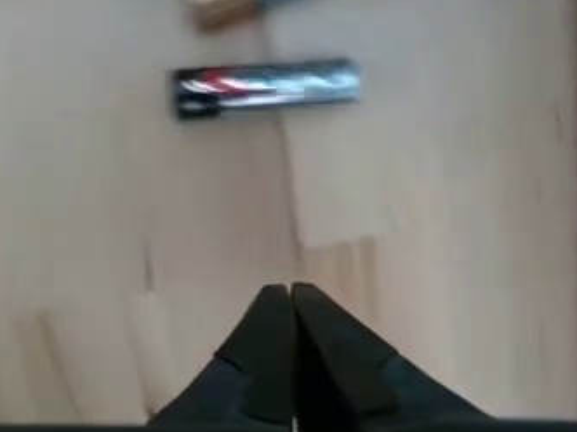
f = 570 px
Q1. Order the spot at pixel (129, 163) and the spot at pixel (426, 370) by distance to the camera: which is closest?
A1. The spot at pixel (129, 163).

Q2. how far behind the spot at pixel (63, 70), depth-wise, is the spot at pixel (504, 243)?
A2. 2.9 centimeters.

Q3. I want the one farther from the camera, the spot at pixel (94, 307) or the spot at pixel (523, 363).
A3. The spot at pixel (523, 363).

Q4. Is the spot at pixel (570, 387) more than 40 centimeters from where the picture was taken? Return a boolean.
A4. False

